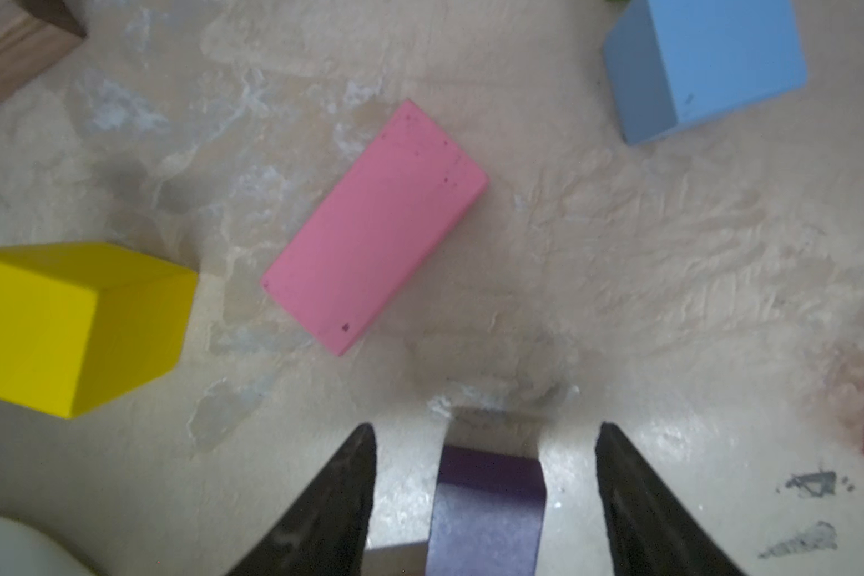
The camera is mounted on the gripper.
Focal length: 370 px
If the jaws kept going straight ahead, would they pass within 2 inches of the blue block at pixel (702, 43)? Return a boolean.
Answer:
False
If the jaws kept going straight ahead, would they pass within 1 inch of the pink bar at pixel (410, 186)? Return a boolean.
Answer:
False
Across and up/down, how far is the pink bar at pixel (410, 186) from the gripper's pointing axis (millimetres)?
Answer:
You'd move 21 millimetres left and 56 millimetres up.
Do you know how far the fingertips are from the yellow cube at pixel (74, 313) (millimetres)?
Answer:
About 101 millimetres.
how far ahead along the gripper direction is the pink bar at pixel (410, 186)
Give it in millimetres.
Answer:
Roughly 31 millimetres.
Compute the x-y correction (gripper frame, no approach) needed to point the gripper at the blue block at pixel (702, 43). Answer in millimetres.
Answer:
Move 46 millimetres right and 87 millimetres up.
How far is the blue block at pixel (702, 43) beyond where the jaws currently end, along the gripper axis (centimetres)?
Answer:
Still 2.9 centimetres.
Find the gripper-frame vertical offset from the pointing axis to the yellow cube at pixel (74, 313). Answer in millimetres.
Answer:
It's 36 millimetres up.
